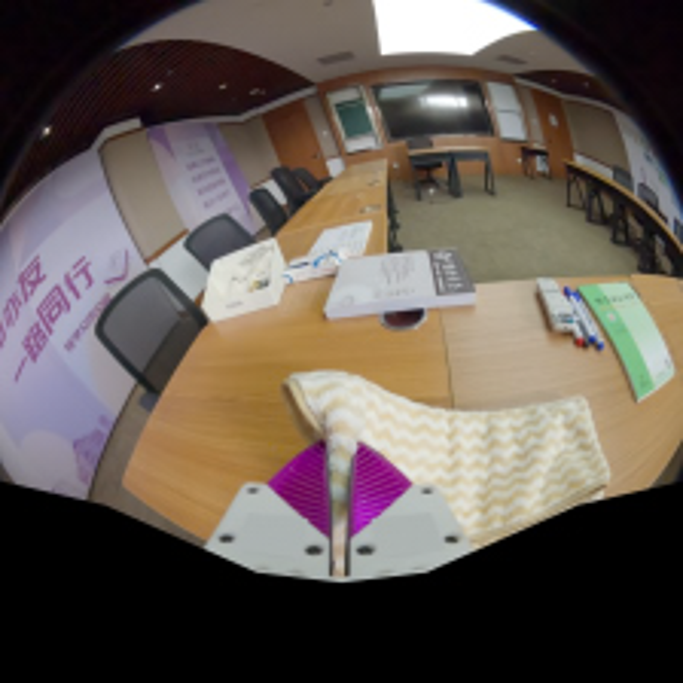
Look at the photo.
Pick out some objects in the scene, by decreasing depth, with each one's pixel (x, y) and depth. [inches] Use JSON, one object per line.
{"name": "black mesh chair", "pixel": [425, 166], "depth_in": 132.5}
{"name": "purple banner", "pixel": [199, 172], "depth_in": 113.1}
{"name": "black mesh chair", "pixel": [303, 175], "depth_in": 110.8}
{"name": "black mesh chair", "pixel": [288, 184], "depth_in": 88.4}
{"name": "black mesh chair", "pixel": [272, 214], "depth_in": 70.4}
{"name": "black mesh chair", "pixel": [221, 236], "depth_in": 55.2}
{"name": "black mesh chair", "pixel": [147, 324], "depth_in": 35.9}
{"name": "white paper sheet", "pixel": [352, 236], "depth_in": 32.3}
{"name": "white tissue box", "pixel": [251, 278], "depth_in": 25.3}
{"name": "thick gray book", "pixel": [413, 278], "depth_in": 19.8}

